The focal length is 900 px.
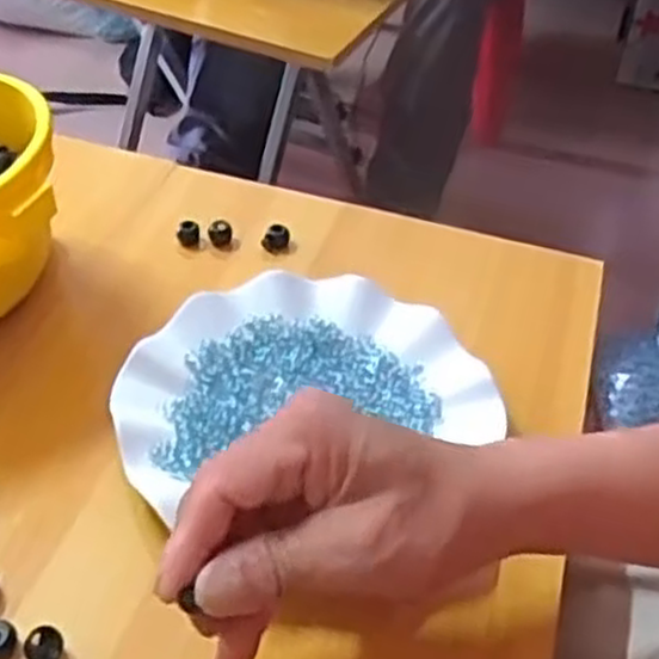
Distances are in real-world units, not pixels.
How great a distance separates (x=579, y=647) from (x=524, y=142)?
1250mm

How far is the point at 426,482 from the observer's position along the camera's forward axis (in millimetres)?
319

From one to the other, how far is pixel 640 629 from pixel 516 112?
1.265 m

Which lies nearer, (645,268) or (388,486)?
(388,486)

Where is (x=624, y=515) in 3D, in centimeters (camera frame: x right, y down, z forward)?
(11.3, 7.0, 36.4)

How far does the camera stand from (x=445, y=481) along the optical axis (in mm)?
323

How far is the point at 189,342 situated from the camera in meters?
0.487

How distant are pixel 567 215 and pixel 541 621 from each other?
125.3cm

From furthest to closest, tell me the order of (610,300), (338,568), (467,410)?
1. (610,300)
2. (467,410)
3. (338,568)

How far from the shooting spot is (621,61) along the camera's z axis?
171.2 centimetres

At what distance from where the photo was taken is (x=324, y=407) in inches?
12.84

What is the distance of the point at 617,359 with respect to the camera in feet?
3.689

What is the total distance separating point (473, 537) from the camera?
13.02 inches

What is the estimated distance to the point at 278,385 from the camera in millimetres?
480

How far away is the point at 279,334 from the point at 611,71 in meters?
1.422

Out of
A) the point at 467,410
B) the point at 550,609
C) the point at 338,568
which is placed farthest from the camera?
the point at 467,410

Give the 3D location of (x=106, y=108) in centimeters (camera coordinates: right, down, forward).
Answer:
(-40.9, -40.6, 161.4)

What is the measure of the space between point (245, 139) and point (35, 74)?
0.869 metres

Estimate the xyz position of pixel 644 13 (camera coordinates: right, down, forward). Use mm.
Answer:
(583, -585, 1663)

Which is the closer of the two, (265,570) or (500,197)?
(265,570)

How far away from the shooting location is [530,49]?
1.684 metres

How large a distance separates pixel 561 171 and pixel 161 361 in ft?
4.130

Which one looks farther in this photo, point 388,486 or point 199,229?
point 199,229
